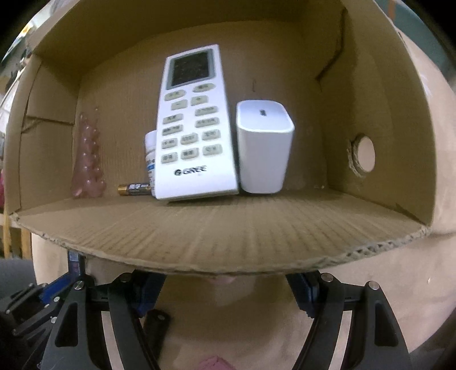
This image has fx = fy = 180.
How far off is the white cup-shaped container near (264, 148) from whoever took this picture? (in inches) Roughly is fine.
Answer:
About 3in.
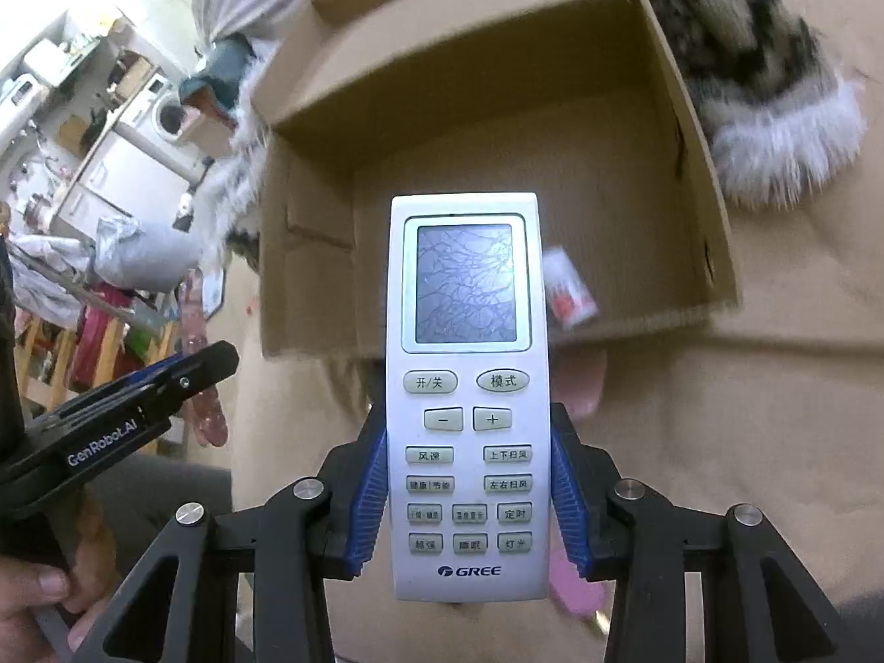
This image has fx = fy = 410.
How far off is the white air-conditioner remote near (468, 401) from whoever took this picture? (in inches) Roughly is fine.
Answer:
About 4in.
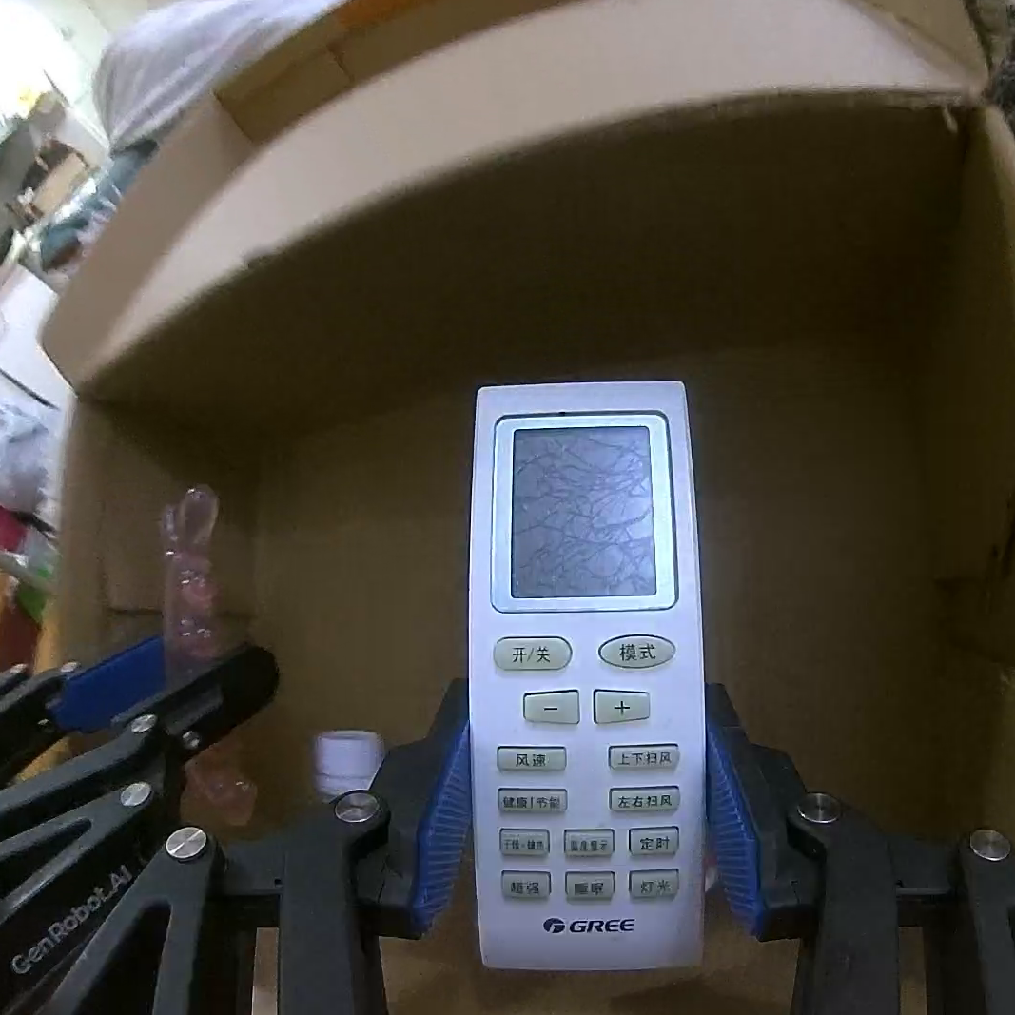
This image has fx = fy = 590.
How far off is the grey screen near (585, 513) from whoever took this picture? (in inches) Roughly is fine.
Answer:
About 4in.
